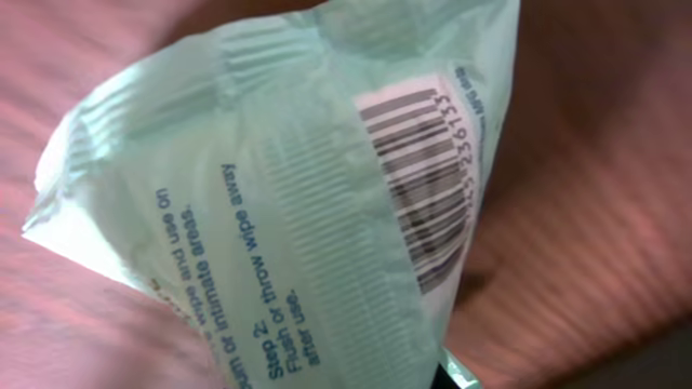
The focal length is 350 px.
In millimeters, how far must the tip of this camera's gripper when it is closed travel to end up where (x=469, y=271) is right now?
40

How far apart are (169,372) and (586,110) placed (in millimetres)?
150

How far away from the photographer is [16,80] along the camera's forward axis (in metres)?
0.068

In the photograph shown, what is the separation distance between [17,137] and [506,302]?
0.137 metres

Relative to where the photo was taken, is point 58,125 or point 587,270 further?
point 587,270

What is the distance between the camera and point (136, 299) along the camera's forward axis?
10.3cm

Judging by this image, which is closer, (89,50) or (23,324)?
(89,50)

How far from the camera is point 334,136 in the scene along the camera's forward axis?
0.054 m

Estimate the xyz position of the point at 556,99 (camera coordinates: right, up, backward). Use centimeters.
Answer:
(4.6, 2.1, -7.8)

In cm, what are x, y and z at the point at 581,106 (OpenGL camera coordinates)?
(5.3, 2.0, -7.9)

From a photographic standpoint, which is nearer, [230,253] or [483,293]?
[230,253]

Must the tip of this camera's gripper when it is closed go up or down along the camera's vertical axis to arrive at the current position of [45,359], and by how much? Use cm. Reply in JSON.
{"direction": "down", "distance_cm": 2.1}

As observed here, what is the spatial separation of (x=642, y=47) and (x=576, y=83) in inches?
0.54

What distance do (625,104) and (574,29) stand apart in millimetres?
24

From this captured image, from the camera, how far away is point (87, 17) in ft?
0.207

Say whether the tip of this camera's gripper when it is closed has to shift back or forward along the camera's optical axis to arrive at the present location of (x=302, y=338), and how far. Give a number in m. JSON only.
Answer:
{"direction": "back", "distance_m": 0.041}

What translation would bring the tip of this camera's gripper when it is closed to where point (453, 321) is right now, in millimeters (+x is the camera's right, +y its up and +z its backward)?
(37, -9, -23)

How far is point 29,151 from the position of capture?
7.6 cm

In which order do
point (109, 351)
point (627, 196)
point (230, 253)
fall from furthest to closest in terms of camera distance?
point (109, 351) > point (627, 196) > point (230, 253)

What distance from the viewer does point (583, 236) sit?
0.101 metres

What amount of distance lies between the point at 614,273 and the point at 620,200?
0.031 meters

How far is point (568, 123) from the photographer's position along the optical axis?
8.1 cm

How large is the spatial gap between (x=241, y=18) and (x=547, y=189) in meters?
0.082

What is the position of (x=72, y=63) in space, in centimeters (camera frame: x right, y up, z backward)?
(-5.3, 2.6, -6.7)

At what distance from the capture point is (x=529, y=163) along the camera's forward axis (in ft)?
0.283

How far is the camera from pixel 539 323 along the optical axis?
12.2 centimetres

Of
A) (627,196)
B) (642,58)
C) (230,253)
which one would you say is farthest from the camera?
(627,196)
